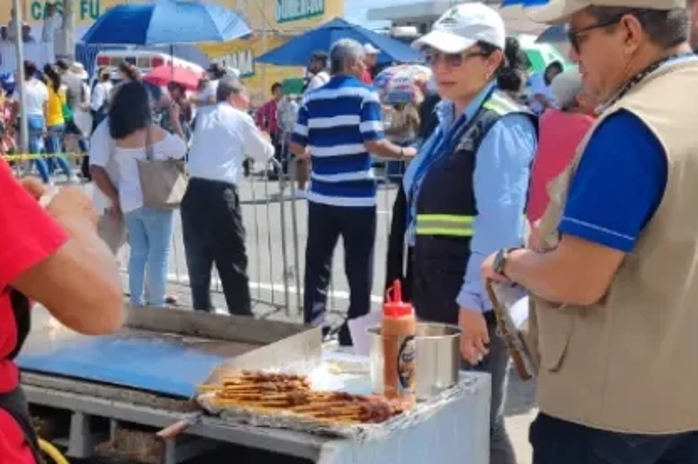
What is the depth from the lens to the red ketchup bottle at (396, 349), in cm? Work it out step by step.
Opposite edges: (397, 281), (397, 400)
True size across the view ≈ 29.6 cm
Size in pixels = 400 - 281 = 119 px
Focal length ≈ 1030 px
Distance = focal length × true size / size in pixels = 1030 × 29.6 / 119 = 256.2 cm
